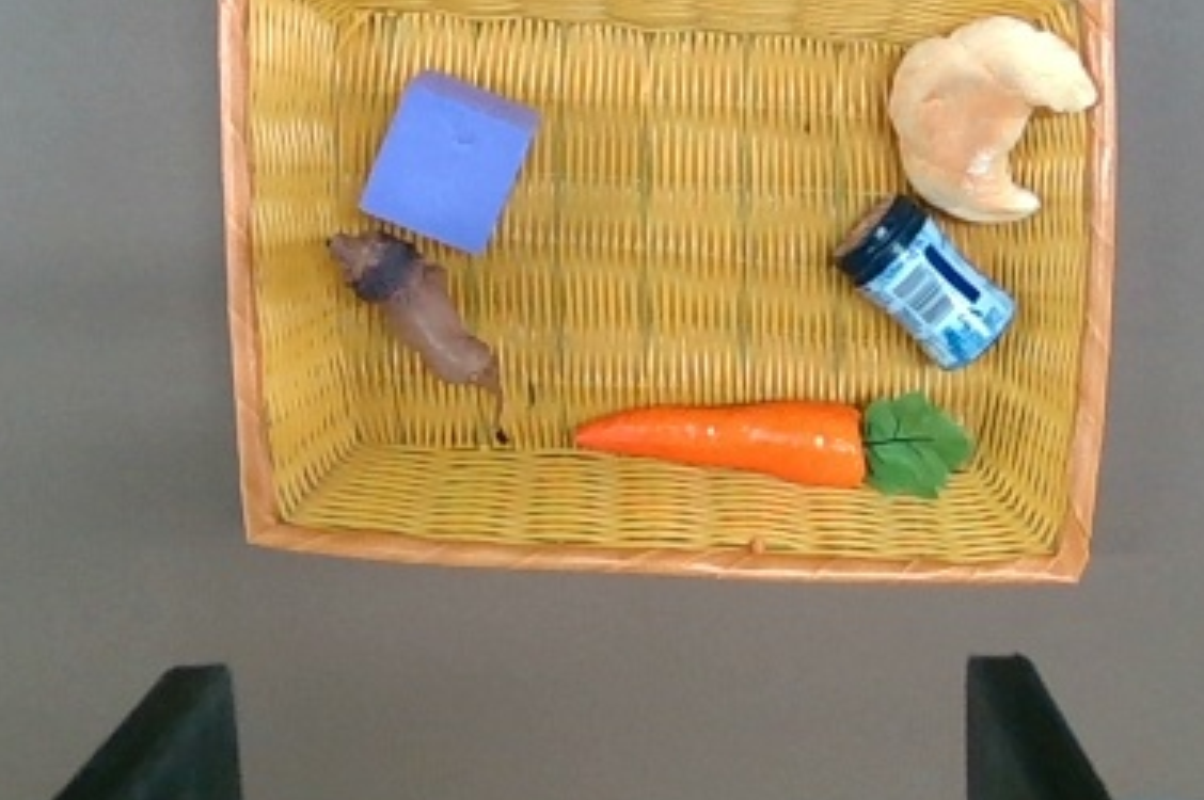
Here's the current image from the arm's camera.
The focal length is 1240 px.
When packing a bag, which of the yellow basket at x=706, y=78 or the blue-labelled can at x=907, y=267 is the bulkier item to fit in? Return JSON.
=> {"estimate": "the yellow basket"}
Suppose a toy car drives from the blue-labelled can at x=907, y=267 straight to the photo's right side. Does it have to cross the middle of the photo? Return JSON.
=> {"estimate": "no"}
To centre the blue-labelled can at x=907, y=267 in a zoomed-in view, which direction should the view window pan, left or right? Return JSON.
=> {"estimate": "right"}
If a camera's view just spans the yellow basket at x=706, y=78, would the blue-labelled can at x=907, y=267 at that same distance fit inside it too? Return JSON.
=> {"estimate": "yes"}
